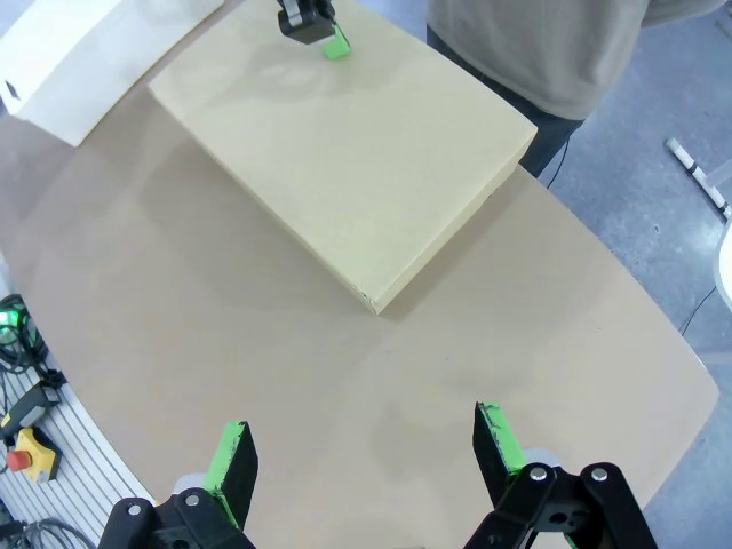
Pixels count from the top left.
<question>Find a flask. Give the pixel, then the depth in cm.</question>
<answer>flask not visible</answer>
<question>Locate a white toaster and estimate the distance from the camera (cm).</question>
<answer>no white toaster in view</answer>
<question>In terms of distance to the camera, which is greater: point [475, 316] or the box at [343, 149]?</question>
<answer>point [475, 316]</answer>
